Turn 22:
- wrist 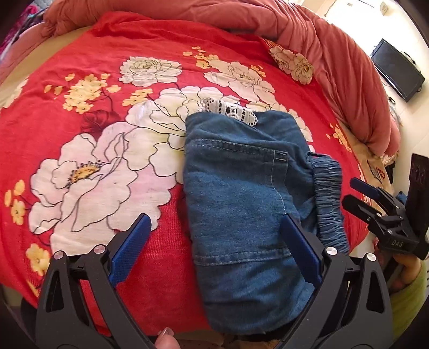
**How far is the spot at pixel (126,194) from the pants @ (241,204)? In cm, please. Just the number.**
9.1

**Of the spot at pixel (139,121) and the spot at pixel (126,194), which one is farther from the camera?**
spot at pixel (139,121)

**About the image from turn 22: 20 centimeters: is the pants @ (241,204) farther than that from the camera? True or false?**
false

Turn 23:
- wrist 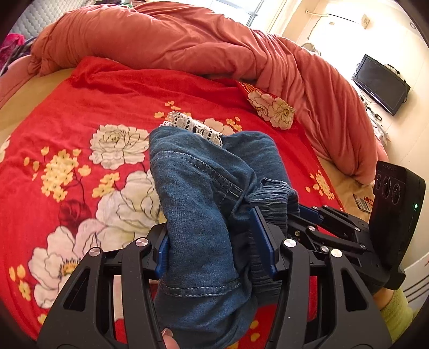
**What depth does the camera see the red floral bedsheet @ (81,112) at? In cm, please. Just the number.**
24.6

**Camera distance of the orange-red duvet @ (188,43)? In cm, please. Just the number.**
39.5

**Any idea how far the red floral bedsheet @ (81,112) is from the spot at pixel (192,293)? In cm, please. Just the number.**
37.0

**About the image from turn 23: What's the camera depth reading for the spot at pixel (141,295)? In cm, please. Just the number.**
4.3

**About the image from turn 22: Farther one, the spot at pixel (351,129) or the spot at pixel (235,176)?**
spot at pixel (351,129)

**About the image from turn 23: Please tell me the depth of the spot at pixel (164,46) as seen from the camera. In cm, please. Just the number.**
37.0

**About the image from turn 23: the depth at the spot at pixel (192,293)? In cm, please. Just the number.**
7.6

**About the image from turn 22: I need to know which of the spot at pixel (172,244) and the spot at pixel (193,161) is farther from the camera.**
spot at pixel (193,161)

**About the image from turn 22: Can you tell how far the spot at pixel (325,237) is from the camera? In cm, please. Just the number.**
10.6

